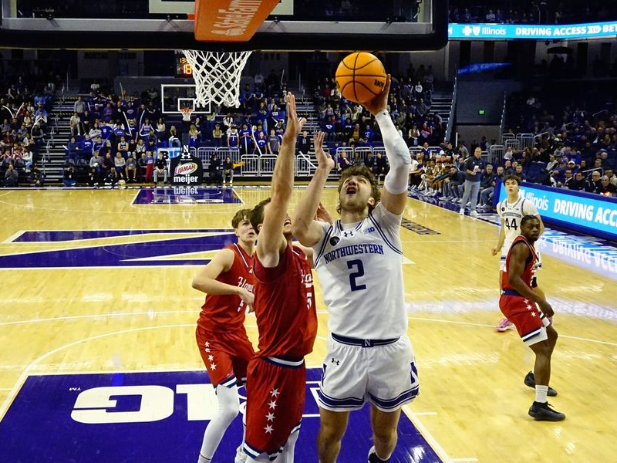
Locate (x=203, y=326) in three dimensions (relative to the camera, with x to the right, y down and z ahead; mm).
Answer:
(-711, 648, 5053)

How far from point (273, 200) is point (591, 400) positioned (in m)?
4.32

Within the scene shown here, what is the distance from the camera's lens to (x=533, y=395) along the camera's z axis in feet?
21.5

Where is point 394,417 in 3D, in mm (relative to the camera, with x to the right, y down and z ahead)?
(475, 1030, 4117)

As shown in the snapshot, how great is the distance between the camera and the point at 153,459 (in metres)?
5.17

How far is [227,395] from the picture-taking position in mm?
4707

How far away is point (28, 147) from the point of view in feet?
91.4

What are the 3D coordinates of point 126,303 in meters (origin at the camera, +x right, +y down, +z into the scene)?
(-2.39, 0.95, 9.77)

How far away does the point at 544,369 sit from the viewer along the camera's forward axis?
5993 mm

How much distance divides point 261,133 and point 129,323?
20.5 m

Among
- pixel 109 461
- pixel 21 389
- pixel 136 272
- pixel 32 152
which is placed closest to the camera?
pixel 109 461

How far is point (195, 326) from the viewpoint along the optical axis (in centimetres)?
879

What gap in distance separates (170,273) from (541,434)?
7.28 meters

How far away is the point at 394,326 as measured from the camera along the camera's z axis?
4012mm

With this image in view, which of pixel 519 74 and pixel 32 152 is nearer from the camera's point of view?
pixel 32 152

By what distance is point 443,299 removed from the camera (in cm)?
1012

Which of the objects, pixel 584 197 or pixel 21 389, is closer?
pixel 21 389

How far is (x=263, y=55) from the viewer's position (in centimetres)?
3639

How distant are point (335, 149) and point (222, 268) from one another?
24662 mm

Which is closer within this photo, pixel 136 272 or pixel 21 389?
pixel 21 389

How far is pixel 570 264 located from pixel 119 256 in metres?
7.82

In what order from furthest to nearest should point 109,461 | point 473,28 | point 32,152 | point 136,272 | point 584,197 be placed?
point 473,28 > point 32,152 > point 584,197 > point 136,272 > point 109,461

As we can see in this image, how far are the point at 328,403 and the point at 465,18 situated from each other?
3305 cm
